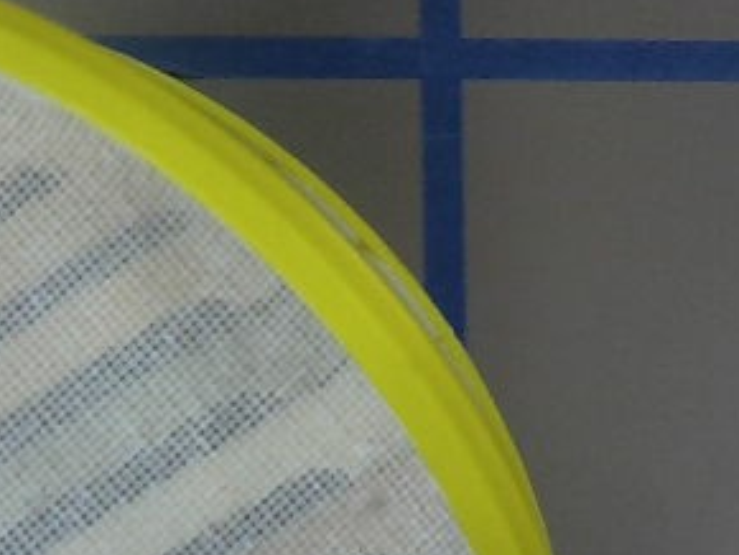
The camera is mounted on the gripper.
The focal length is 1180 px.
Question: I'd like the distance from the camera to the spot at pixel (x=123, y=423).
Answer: 17.2 centimetres.

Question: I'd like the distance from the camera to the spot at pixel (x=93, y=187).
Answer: 16.5 centimetres.

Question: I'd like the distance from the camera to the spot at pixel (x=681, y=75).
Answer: 28.3 centimetres.

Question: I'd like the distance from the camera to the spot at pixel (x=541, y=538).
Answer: 13.3 centimetres.

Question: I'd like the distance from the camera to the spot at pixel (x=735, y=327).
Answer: 28.3 centimetres.

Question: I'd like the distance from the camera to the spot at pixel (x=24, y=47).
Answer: 13.0 centimetres.

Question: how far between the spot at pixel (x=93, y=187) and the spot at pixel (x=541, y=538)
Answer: 7.8 centimetres.

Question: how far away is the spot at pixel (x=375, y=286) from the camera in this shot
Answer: 12.8 centimetres.

